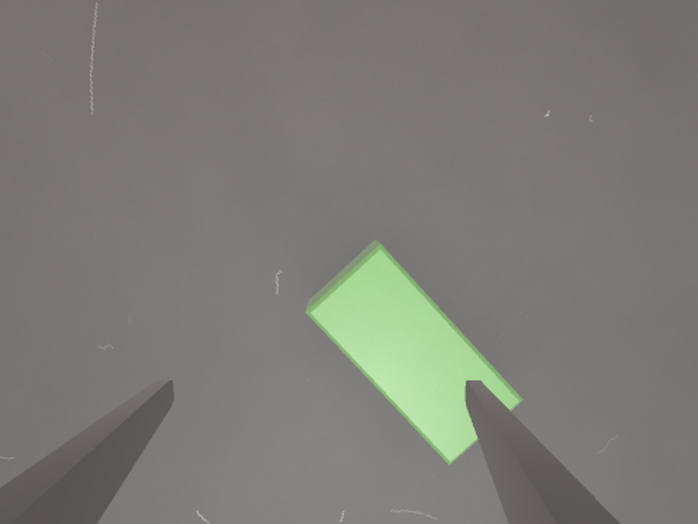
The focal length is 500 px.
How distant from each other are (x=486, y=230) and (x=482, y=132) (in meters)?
0.03

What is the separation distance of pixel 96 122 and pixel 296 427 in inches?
4.15

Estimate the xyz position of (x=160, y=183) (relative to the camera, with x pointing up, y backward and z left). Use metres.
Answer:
(0.022, -0.142, 0.054)

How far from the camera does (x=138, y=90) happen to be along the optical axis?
139 millimetres

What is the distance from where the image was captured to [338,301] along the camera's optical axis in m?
0.13

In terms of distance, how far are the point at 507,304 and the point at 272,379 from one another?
0.240ft

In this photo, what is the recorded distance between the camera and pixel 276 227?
0.472 feet

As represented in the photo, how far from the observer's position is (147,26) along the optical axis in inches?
5.40

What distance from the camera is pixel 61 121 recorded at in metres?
0.14

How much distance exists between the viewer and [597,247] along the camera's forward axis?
14.6 centimetres

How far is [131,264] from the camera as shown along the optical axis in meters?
0.14

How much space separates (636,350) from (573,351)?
1.9cm

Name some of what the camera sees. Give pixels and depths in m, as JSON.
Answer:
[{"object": "block", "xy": [407, 347], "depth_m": 0.129}]

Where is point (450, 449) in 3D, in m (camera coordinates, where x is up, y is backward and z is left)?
(-0.049, -0.132, -0.027)

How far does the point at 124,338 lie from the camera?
14.7 centimetres
